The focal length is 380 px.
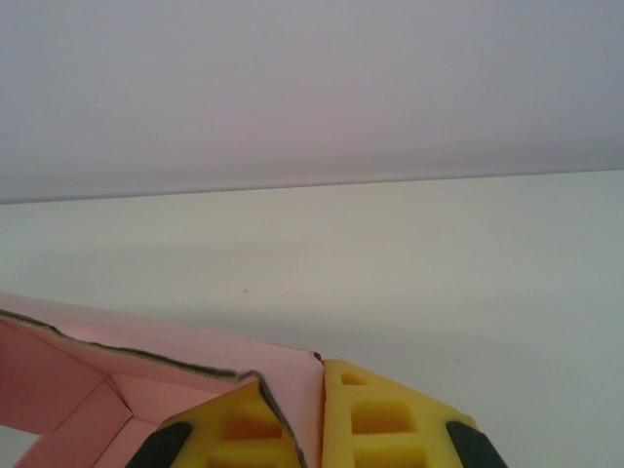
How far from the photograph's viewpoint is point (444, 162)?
1.449 feet

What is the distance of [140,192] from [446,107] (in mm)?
402

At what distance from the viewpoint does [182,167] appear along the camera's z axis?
0.492 meters

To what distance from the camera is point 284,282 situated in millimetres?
306

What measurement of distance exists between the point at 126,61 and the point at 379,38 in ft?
0.912

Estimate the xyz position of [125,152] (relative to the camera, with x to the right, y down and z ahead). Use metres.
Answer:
(-0.244, -0.105, 0.490)

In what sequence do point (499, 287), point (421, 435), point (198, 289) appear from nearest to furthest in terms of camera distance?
point (421, 435) → point (499, 287) → point (198, 289)

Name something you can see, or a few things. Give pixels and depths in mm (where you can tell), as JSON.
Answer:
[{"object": "pale wall", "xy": [312, 88], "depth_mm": 412}, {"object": "paper box", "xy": [87, 385]}]

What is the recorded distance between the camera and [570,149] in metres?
0.416

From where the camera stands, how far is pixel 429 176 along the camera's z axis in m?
0.453

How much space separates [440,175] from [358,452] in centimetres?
43.2

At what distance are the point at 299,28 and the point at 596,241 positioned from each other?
327mm

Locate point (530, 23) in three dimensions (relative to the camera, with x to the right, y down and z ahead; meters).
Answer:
(0.202, -0.195, 0.351)

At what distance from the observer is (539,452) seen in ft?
0.580

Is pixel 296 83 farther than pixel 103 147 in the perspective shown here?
No

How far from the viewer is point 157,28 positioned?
396 mm

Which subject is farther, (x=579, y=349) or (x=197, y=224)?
(x=197, y=224)

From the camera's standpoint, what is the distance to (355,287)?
0.289m
